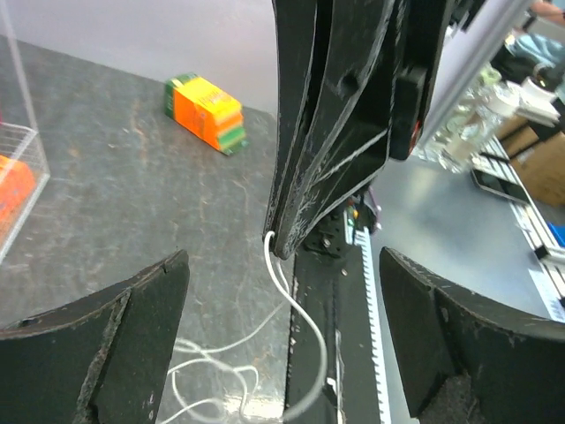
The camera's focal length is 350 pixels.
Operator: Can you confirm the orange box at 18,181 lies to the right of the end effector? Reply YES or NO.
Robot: NO
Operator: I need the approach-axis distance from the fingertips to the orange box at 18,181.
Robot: The along-axis distance from the fingertips to the orange box at 18,181 works out to 8.8 inches.
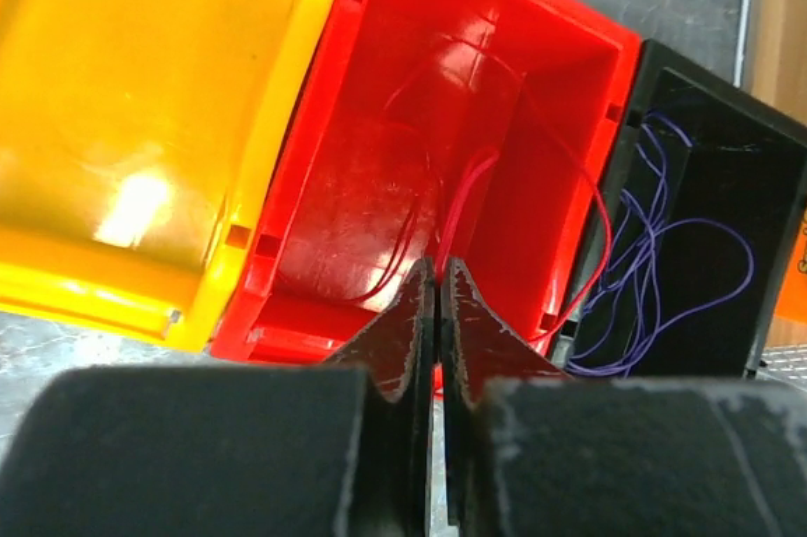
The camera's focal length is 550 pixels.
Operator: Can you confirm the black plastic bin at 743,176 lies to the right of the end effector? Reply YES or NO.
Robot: YES
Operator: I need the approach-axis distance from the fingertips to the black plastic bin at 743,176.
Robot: The along-axis distance from the fingertips to the black plastic bin at 743,176 works out to 4.6 inches.
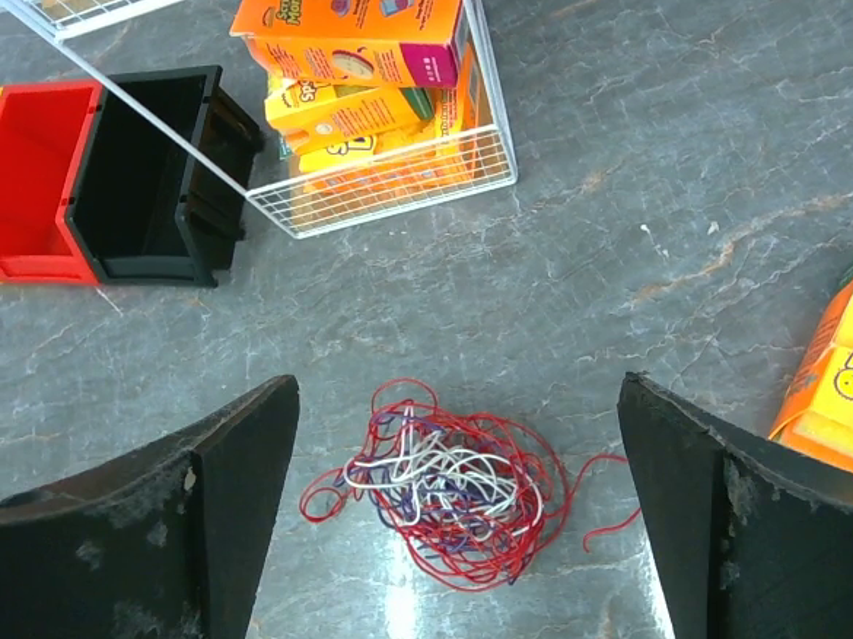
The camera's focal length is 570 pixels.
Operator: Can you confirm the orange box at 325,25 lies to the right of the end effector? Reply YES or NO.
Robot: NO
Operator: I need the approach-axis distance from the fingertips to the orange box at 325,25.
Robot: The along-axis distance from the fingertips to the orange box at 325,25 works out to 11.6 inches.
